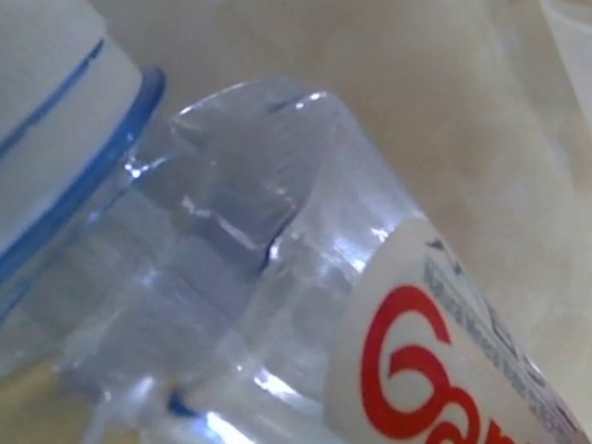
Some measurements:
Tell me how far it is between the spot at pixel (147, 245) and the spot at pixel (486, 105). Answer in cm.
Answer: Estimated: 5.6 centimeters.
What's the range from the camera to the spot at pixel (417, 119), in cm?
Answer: The depth is 9.3 centimeters.
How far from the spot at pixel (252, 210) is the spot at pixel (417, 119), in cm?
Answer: approx 3.0 centimeters
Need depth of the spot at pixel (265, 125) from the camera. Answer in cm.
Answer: It's 8.6 centimeters away.
